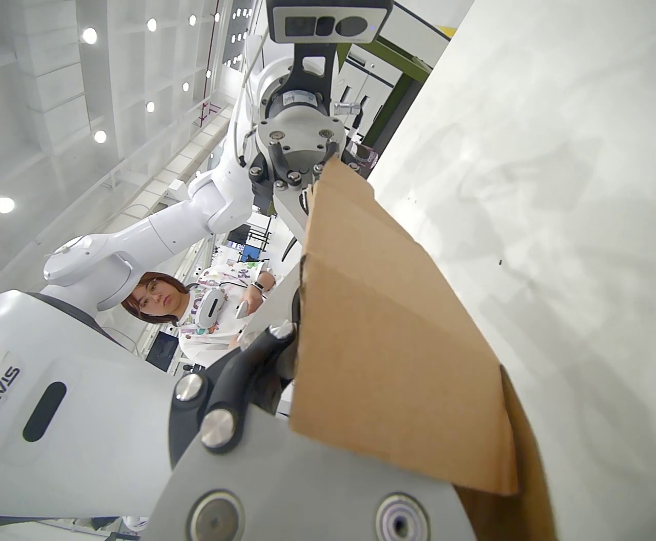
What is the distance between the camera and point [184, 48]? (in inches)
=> Roughly 182.6 inches.
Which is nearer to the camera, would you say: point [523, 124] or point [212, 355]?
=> Point [523, 124].
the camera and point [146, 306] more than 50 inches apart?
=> No.
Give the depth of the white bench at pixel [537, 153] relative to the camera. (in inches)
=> Roughly 7.9 inches.
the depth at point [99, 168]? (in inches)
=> Roughly 160.8 inches.
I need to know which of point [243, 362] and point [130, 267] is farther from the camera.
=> Point [130, 267].
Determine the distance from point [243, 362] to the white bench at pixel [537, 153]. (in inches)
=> Roughly 10.9 inches.
